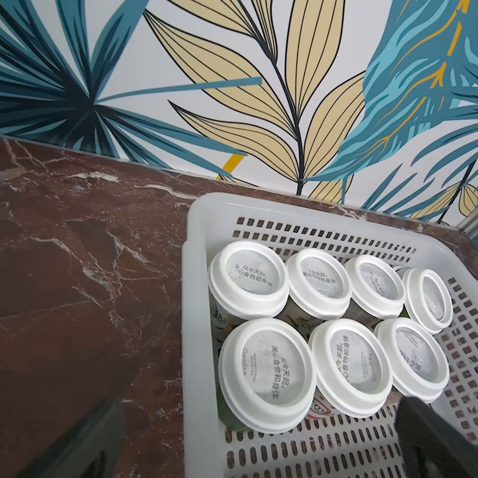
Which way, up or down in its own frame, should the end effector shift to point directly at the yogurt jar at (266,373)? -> down
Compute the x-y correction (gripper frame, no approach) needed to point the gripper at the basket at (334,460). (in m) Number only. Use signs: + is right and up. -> (0.068, -0.187)
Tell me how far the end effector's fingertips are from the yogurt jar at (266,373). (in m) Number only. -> 0.114
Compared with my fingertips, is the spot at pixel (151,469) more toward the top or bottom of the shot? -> bottom
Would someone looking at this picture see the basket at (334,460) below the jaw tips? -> yes
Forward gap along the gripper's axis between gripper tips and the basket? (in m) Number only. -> 0.085
